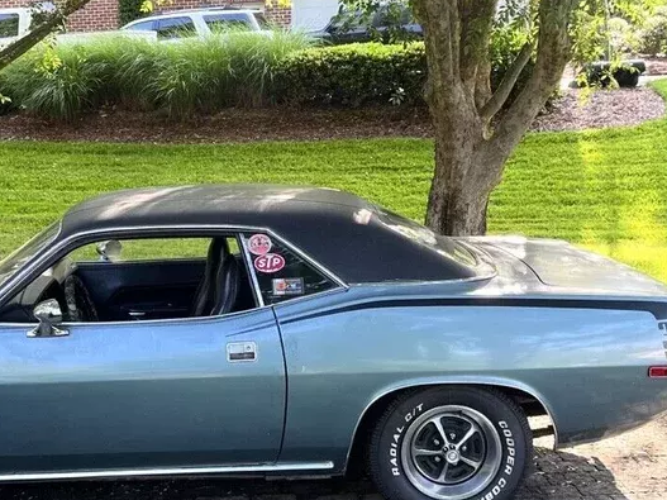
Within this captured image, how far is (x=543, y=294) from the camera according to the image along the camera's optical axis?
186 inches

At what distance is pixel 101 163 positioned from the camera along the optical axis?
14.4m

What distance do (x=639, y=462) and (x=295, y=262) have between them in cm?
216

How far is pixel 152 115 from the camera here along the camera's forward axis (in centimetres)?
1623

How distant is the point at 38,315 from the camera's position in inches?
175

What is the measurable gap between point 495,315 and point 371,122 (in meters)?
11.6

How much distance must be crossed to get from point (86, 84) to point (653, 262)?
30.9 ft

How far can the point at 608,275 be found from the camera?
5178mm

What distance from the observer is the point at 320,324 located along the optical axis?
14.7ft

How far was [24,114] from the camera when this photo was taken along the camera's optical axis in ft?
54.9

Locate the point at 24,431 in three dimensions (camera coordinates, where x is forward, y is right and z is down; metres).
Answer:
(4.28, -1.27, 0.75)

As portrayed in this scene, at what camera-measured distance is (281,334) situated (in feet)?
14.6

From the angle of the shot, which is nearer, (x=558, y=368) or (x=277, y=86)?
(x=558, y=368)

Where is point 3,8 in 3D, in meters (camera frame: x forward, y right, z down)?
(19.95, -6.25, -4.59)

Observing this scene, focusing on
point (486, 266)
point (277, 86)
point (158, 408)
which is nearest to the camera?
point (158, 408)

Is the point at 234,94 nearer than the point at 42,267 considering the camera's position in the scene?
No

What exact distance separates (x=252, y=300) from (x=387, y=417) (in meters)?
0.76

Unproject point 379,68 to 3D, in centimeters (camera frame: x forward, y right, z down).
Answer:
(1602, 63, -263)

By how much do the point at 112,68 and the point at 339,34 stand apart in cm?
374

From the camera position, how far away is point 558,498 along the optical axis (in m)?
5.07

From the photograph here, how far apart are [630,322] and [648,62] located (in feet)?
67.5

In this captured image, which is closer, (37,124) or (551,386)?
(551,386)

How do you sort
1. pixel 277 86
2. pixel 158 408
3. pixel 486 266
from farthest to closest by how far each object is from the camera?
pixel 277 86
pixel 486 266
pixel 158 408
